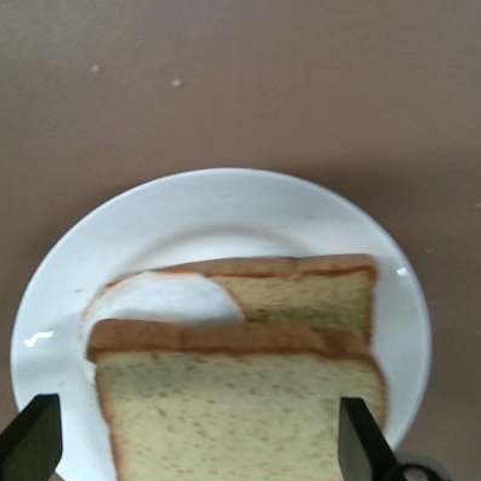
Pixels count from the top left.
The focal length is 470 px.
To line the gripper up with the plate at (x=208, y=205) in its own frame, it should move 0.1 inches left and 2.6 inches up.
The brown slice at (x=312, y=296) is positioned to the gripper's right.
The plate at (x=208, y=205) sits 4.1 inches from the gripper's fingertips.
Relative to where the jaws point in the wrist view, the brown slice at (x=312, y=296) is 0.8 inches up.
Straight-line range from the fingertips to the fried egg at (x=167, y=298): 3.4 inches.
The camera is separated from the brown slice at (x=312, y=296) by 9.5 inches.
